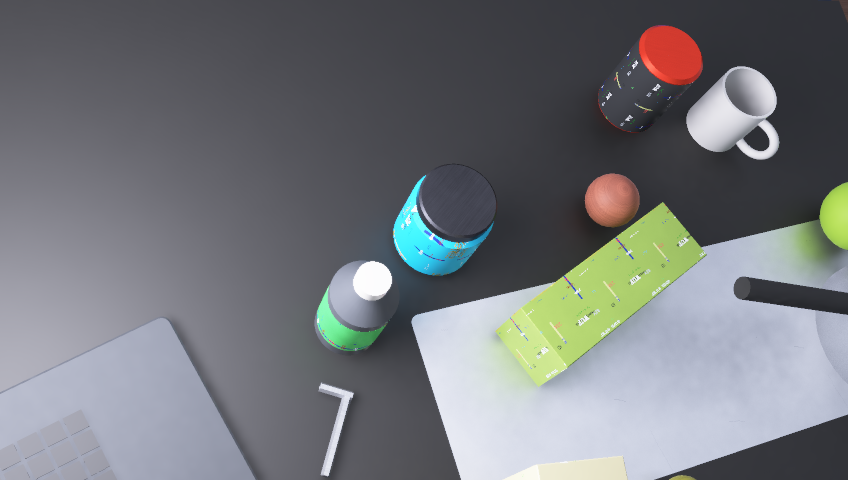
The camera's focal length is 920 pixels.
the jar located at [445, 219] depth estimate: 33 inches
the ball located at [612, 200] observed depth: 37 inches
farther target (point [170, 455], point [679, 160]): Point [679, 160]
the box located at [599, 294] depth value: 34 inches
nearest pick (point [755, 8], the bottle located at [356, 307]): The bottle located at [356, 307]
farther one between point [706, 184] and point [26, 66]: Point [706, 184]
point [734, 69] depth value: 40 inches
